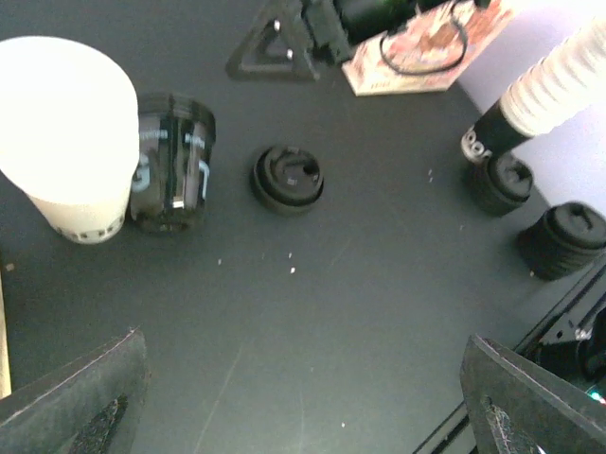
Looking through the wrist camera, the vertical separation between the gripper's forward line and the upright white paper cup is 3 centimeters up.
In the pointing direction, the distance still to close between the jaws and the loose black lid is 33 centimeters.
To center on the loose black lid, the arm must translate left.
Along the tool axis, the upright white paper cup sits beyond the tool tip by 14 centimeters.
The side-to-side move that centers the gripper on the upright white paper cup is 14 centimeters left.
